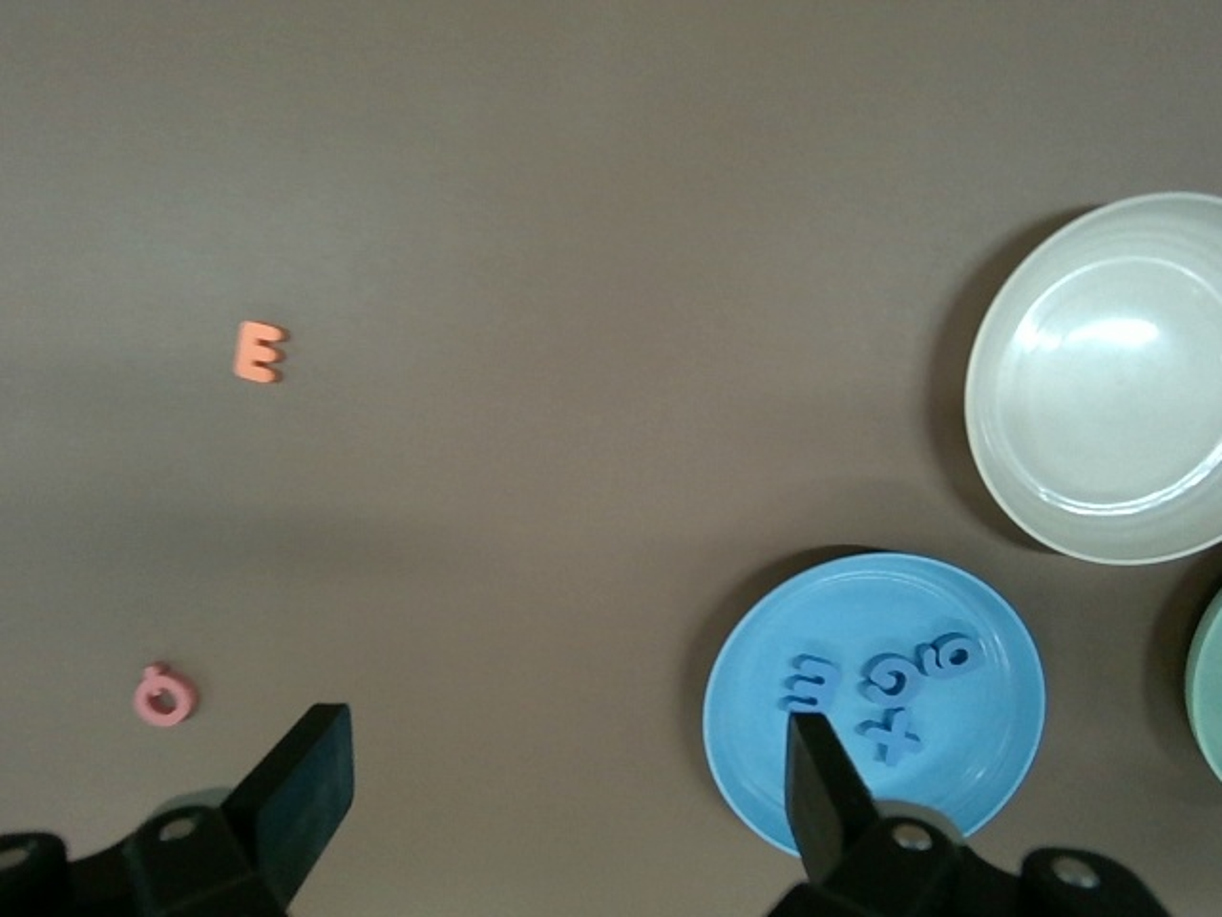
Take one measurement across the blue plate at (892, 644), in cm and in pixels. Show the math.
True size ≈ 19.3 cm
Edge pixels: (706, 717), (1044, 680)
Apparent size = √((1044 - 706)² + (717 - 680)²) = 340 px
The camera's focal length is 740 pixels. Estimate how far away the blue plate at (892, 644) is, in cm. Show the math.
Distance from the camera = focal length · true size / apparent size = 740 · 19.3 / 340 = 42.0 cm
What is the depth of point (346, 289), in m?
0.406
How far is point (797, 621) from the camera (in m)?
0.434
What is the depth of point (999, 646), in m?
0.430
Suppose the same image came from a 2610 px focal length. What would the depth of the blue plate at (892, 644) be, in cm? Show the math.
Distance from the camera = focal length · true size / apparent size = 2610 · 19.3 / 340 = 148.2 cm
